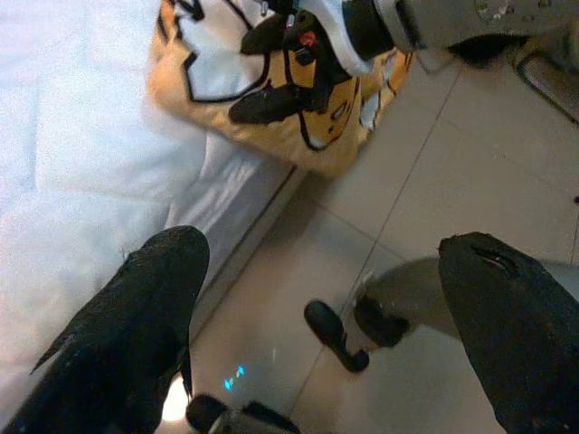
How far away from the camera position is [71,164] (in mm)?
249

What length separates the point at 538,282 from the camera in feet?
0.238

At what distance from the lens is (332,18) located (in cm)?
22.0

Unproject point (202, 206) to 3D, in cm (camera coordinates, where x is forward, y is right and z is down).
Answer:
(32.2, -7.8, -1.4)

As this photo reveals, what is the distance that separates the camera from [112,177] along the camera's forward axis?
259 millimetres

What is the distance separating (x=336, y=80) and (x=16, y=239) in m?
0.234

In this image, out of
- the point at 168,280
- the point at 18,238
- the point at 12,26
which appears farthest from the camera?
the point at 12,26

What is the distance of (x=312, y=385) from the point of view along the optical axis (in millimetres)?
776

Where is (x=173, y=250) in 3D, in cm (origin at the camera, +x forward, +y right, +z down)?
(8.1, -2.6, 0.6)

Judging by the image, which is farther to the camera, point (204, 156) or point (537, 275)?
point (204, 156)

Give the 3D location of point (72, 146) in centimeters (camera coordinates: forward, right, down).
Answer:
(25.2, -15.1, -5.3)

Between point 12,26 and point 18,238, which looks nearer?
point 18,238

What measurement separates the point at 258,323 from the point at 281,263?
0.475 feet

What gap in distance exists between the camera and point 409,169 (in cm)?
102.8

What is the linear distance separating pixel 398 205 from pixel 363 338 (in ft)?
1.666

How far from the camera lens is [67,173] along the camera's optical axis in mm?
247

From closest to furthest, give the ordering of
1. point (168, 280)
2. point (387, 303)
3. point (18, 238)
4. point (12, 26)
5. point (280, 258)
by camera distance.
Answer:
point (168, 280) < point (18, 238) < point (12, 26) < point (387, 303) < point (280, 258)

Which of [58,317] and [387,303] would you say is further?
[387,303]

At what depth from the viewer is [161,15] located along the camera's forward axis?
279 mm

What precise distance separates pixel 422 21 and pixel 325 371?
0.728 m

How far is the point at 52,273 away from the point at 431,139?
106.4cm

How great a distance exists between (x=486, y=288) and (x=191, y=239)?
68 mm

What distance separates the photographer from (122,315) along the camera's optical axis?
0.200 ft
